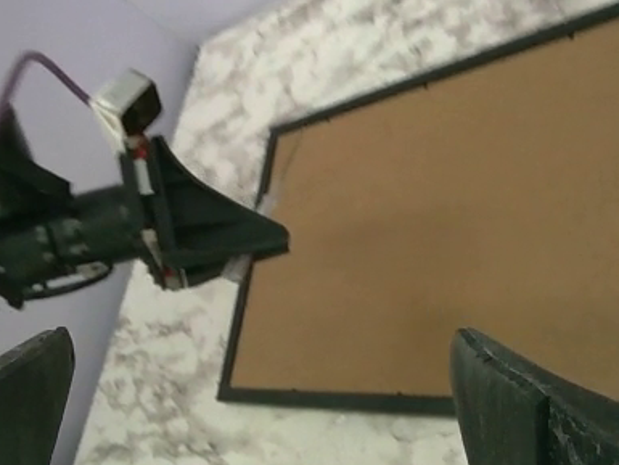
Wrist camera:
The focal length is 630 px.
Prompt: What's the distance from the claw tips to the brown backing board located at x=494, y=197?
A: 6.2 centimetres
B: 11.8 centimetres
C: 22.2 centimetres
D: 42.1 centimetres
Response: D: 42.1 centimetres

